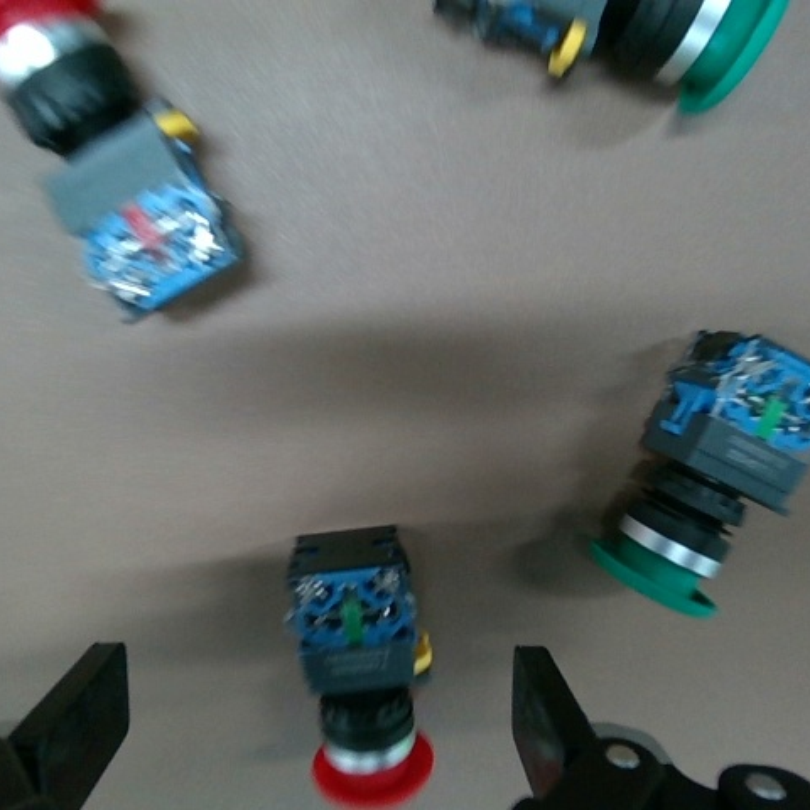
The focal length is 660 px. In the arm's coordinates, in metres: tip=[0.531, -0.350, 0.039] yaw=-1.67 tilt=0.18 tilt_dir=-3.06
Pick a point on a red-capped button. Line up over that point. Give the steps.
Red-capped button: at (360, 650)
Where the gripper would land: (324, 606)
Offset right in the image ≈ 0.010 m
Offset up in the image ≈ -0.013 m
Image right, in the arm's axes = (cos(yaw), sin(yaw)) = (cos(-1.67), sin(-1.67)) = (-0.099, -0.995)
Image up, in the arm's axes = (-sin(yaw), cos(yaw)) = (0.995, -0.099)
Move = offset right × image right + offset up × image up = 0.010 × (-0.099, -0.995) + (-0.013) × (0.995, -0.099) = (-0.014, -0.009) m
Target = tip + move = (0.531, -0.350) + (-0.014, -0.009) = (0.517, -0.359) m
Length of the move = √((-0.014)² + (-0.009)²) = 0.017 m
Already lined up (within 0.02 m)? 0.017 < 0.02, so yes
